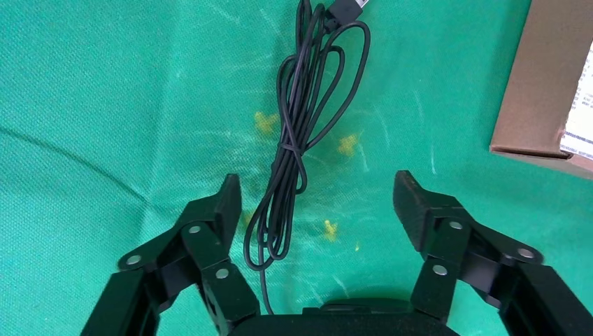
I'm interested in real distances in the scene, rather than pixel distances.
measured distance the spot at pixel 223,260 to the spot at pixel 259,152 = 3 inches.
the spot at pixel 509,178 farther than the spot at pixel 556,313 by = 7 inches.
the spot at pixel 536,319 distance from viewpoint = 3 inches.
Euclidean the spot at pixel 509,178–the spot at pixel 317,255 = 7 inches.
the spot at pixel 536,319–the spot at pixel 283,120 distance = 5 inches.
camera range to the spot at pixel 283,120 = 6 inches.
depth at the spot at pixel 223,260 = 4 inches.
